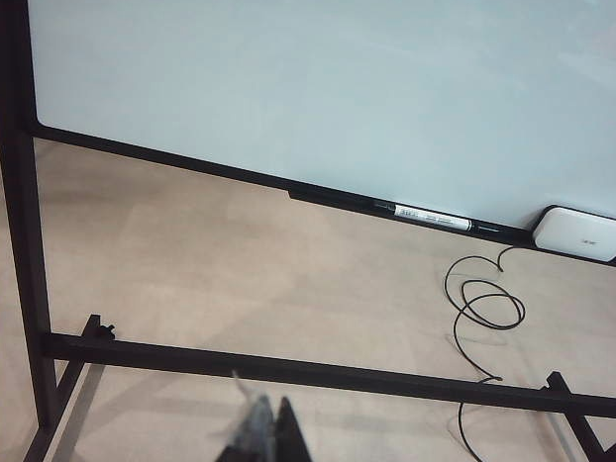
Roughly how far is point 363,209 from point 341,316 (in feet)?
2.843

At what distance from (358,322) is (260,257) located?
0.392m

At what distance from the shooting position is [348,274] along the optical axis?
156.0 cm

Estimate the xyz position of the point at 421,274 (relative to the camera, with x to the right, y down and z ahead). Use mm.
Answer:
(422, 162, 1663)

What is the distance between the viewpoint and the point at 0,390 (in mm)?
963

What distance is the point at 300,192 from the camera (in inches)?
22.27

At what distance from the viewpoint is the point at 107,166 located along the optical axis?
5.676ft

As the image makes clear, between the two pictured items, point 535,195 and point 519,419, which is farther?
point 519,419

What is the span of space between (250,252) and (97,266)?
0.464 metres

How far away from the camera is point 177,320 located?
4.026ft

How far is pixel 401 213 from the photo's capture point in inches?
22.84

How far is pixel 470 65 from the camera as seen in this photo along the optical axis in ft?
1.603

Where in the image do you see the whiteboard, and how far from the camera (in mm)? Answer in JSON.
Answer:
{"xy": [337, 84], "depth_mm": 496}

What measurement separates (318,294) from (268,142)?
964 millimetres

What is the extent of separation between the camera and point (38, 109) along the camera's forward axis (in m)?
0.497

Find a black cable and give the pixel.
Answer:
(484, 303)

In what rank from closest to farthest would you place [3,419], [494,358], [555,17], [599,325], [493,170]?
1. [555,17]
2. [493,170]
3. [3,419]
4. [494,358]
5. [599,325]

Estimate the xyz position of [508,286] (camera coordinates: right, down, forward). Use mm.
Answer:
(780, 216, 1741)

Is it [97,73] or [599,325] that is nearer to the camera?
[97,73]
